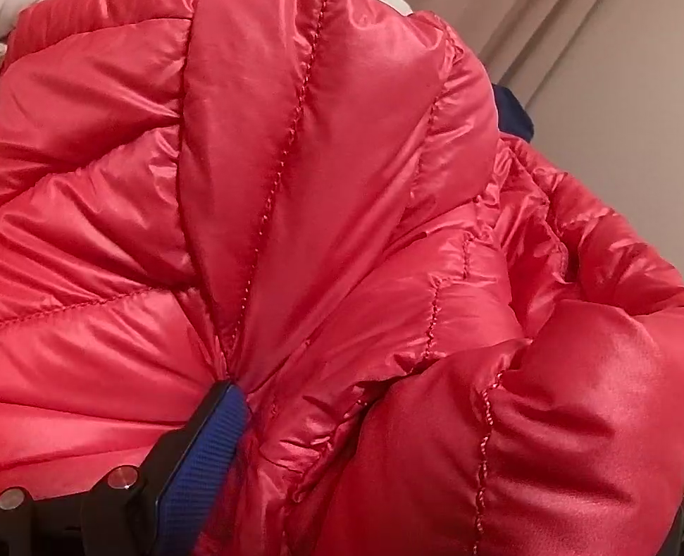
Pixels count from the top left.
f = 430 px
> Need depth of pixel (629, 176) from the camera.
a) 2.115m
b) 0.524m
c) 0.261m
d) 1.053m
d) 1.053m
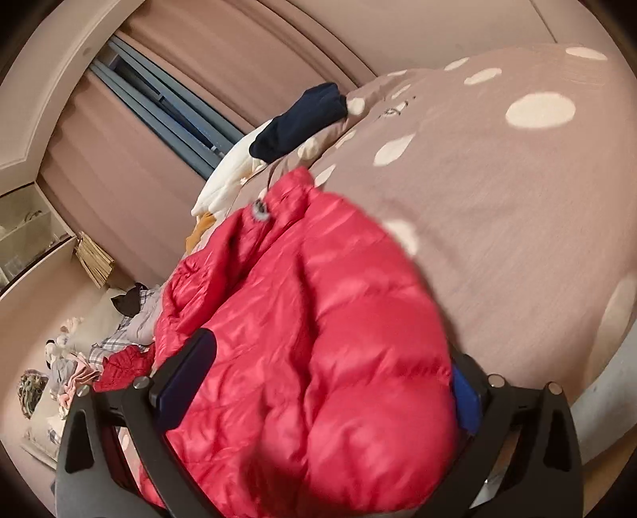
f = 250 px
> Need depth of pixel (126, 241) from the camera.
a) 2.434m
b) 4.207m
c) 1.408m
c) 1.408m
